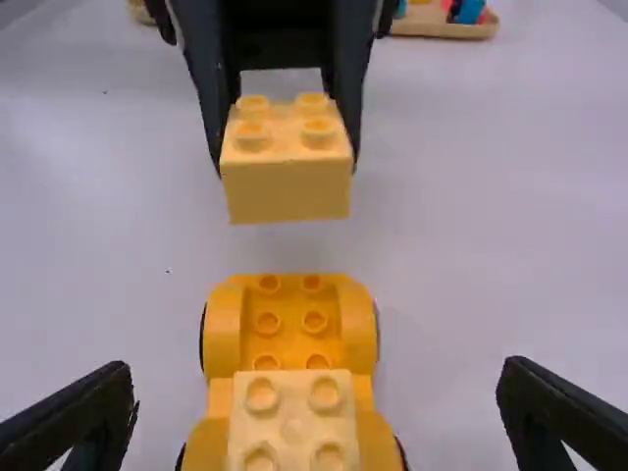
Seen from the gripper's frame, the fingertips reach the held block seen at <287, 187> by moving eight millimetres to the left, forty-two millimetres up and twenty-four millimetres forward.
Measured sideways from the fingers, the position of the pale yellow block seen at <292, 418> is six millimetres to the left.
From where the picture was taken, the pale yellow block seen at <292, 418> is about ninety-nine millimetres away.
